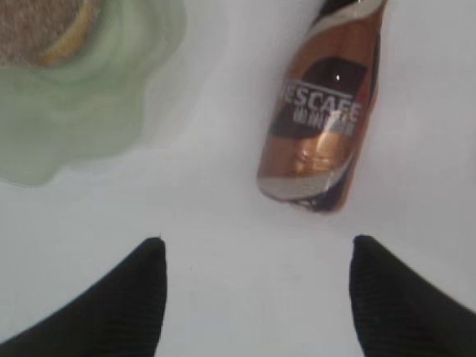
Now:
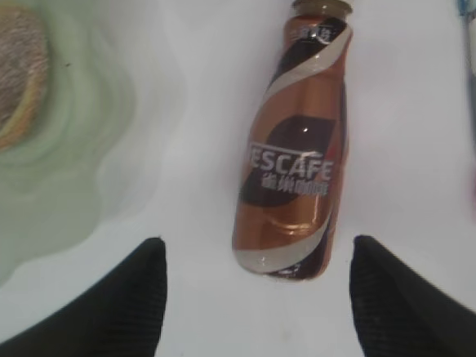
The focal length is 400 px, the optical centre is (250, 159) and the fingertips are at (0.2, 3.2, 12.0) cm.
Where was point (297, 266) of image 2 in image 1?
[315, 200]
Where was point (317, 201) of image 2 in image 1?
[342, 139]
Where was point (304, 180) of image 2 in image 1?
[333, 117]
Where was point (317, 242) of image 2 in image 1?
[337, 178]
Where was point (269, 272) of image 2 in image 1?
[289, 199]
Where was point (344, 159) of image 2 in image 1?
[371, 108]
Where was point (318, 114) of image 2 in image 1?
[353, 58]
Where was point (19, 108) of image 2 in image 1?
[73, 24]
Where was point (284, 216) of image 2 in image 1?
[310, 149]
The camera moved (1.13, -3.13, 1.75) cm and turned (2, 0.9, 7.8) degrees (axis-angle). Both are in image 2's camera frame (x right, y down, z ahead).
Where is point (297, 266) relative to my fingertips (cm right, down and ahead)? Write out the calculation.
Same point in image 1: (315, 200)
Lens distortion: small
With the camera's turn undone = (315, 200) rotated by (-2, -0.9, -7.8) degrees = (315, 205)
Disparity in y = 205 - 266 = -61 px
Pixels from centre = 205 - 159 = 46 px
Depth = (focal length * move down - pixels from centre * move ahead) / disparity = (400 * (-3.13) - 46 * 1.75) / (-61) = (-1252 - 80.5) / (-61) = -1332.5 / (-61) = 21.8 cm
Right of the camera = (x - centre x) * depth / focal length = (297 - 250) * 21.8 / 400 = 2.6 cm
Down from the camera = (y - centre y) * depth / focal length = (266 - 159) * 21.8 / 400 = 5.8 cm
Offset = (right, down, depth) - fingertips = (2.6, 5.8, 21.8) - (0.2, 3.2, 12.0) = (2.4, 2.6, 9.8) cm
If I closed now, would that point be between the fingertips? no
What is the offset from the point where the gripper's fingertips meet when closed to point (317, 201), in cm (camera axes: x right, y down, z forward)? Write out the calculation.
Same point in image 1: (342, 139)
Lens distortion: small
With the camera's turn undone = (342, 139) rotated by (-2, -0.9, -7.8) degrees = (333, 141)
Disparity in y = 141 - 201 = -60 px
Pixels from centre = 141 - 159 = -18 px
Depth = (focal length * move down - pixels from centre * move ahead) / disparity = (400 * (-3.13) - (-18) * 1.75) / (-60) = (-1252 - (-31.5)) / (-60) = -1220.5 / (-60) = 20.3 cm
Right of the camera = (x - centre x) * depth / focal length = (317 - 250) * 20.3 / 400 = 3.4 cm
Down from the camera = (y - centre y) * depth / focal length = (201 - 159) * 20.3 / 400 = 2.1 cm
Offset = (right, down, depth) - fingertips = (3.4, 2.1, 20.3) - (0.2, 3.2, 12.0) = (3.2, -1.1, 8.3) cm
If I closed now, would that point be between the fingertips? no
